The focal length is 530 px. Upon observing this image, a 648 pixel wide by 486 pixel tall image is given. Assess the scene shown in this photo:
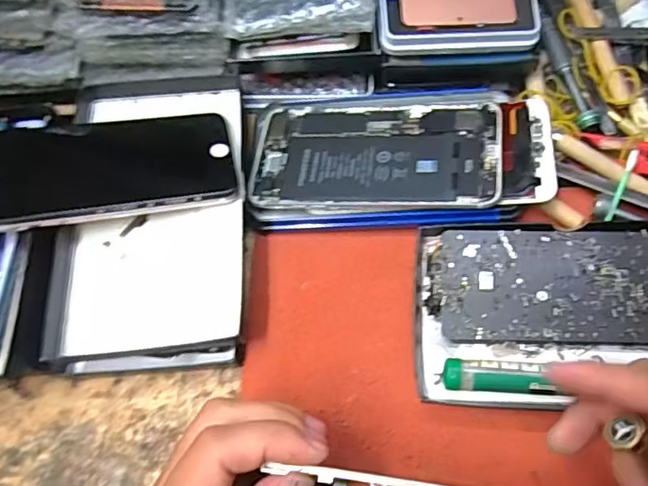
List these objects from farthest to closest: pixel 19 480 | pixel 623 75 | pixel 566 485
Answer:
1. pixel 623 75
2. pixel 19 480
3. pixel 566 485

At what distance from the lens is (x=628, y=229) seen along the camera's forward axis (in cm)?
29.5

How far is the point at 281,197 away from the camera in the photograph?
340 millimetres

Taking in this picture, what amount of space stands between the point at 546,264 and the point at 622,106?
134 millimetres

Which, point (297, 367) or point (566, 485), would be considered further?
point (297, 367)

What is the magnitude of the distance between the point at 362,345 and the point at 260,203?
4.25 inches

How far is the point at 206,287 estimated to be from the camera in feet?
1.117

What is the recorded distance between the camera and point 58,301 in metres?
0.314

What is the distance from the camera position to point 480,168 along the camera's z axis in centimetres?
31.2

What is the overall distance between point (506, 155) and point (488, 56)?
72mm

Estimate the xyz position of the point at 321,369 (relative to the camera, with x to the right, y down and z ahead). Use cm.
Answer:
(-0.1, 7.3, 30.9)

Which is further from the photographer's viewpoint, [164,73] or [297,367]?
[164,73]

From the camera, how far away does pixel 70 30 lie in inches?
13.24

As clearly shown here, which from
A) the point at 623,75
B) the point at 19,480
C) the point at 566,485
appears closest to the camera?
the point at 566,485

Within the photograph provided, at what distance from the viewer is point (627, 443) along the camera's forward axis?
0.194 meters

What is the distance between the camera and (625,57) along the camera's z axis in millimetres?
349

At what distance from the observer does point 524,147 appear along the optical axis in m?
0.315

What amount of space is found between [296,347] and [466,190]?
0.446ft

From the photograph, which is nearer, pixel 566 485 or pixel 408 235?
pixel 566 485

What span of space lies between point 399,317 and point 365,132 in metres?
0.122

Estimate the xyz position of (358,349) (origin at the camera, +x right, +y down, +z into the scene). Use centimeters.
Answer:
(2.1, 6.2, 31.1)

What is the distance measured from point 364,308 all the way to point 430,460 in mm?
92

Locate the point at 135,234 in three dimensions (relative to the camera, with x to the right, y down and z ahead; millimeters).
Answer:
(-112, -5, 339)
